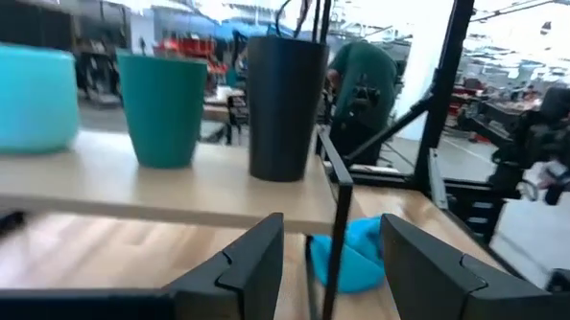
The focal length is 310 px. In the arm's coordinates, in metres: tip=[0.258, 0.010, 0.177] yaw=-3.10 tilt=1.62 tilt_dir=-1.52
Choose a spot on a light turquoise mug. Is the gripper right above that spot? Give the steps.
Light turquoise mug: pixel (39, 104)
Where the gripper would land: below the picture
Offset right in the picture ≈ -0.254 m
Offset up in the picture ≈ 0.181 m
Picture right, in the arm's axes = (cos(yaw), sin(yaw)) = (cos(-3.10), sin(-3.10)) = (-0.999, -0.042)
Picture up, in the arm's axes = (-sin(yaw), cos(yaw)) = (0.042, -0.999)
Move = offset right × picture right + offset up × picture up = -0.254 × (-0.999, -0.042) + 0.181 × (0.042, -0.999) = (0.261, -0.170) m
Target = tip + move = (0.258, 0.010) + (0.261, -0.170) = (0.519, -0.160) m
Length of the move = √(0.261² + (-0.170)²) = 0.311 m
Lined up (within 0.02 m)? 0.311 ≥ 0.02, so no
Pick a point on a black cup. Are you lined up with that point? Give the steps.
Black cup: pixel (286, 60)
Where the gripper would land: below the picture
Offset right in the picture ≈ -0.038 m
Offset up in the picture ≈ 0.172 m
Picture right, in the arm's axes = (cos(yaw), sin(yaw)) = (cos(-3.10), sin(-3.10)) = (-0.999, -0.042)
Picture up, in the arm's axes = (-sin(yaw), cos(yaw)) = (0.042, -0.999)
Move = offset right × picture right + offset up × picture up = -0.038 × (-0.999, -0.042) + 0.172 × (0.042, -0.999) = (0.045, -0.170) m
Target = tip + move = (0.258, 0.010) + (0.045, -0.170) = (0.303, -0.160) m
Length of the move = √(0.045² + (-0.170)²) = 0.176 m
Lined up (within 0.02 m)? 0.176 ≥ 0.02, so no
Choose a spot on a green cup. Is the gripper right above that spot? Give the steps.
Green cup: pixel (163, 81)
Where the gripper would land: below the picture
Offset right in the picture ≈ -0.139 m
Offset up in the picture ≈ 0.172 m
Picture right, in the arm's axes = (cos(yaw), sin(yaw)) = (cos(-3.10), sin(-3.10)) = (-0.999, -0.042)
Picture up, in the arm's axes = (-sin(yaw), cos(yaw)) = (0.042, -0.999)
Move = offset right × picture right + offset up × picture up = -0.139 × (-0.999, -0.042) + 0.172 × (0.042, -0.999) = (0.146, -0.166) m
Target = tip + move = (0.258, 0.010) + (0.146, -0.166) = (0.404, -0.156) m
Length of the move = √(0.146² + (-0.166)²) = 0.221 m
Lined up (within 0.02 m)? 0.221 ≥ 0.02, so no
